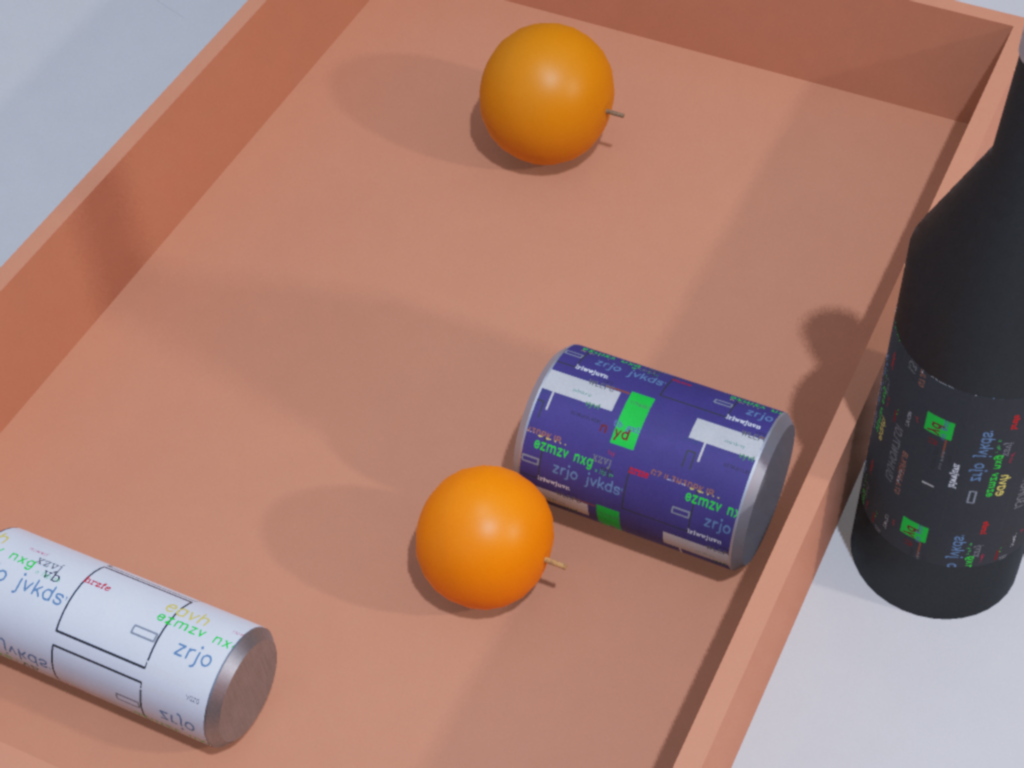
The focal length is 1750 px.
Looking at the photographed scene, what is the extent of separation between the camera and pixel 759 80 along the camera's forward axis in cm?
102.2

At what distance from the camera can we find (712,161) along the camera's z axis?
97.7cm

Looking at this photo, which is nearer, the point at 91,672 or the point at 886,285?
the point at 91,672

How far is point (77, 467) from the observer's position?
845mm

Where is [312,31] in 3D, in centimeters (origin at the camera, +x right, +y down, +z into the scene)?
(-11.7, -20.7, 102.8)

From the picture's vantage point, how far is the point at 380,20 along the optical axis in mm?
1070

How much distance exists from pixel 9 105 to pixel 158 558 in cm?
35.7

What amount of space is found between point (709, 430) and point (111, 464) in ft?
0.964

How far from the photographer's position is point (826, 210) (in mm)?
949

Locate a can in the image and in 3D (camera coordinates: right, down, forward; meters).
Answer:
(132, 640), at (-0.156, 0.105, 0.718)

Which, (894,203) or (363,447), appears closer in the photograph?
(363,447)

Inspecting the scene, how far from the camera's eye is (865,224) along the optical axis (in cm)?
94.1

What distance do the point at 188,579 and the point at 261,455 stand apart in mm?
77

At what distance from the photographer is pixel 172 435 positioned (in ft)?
2.810

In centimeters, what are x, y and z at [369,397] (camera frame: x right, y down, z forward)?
(-7.1, 0.7, 86.9)

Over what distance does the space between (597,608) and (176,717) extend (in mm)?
191

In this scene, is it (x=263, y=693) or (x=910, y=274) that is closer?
(x=910, y=274)

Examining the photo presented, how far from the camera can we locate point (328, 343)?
894mm
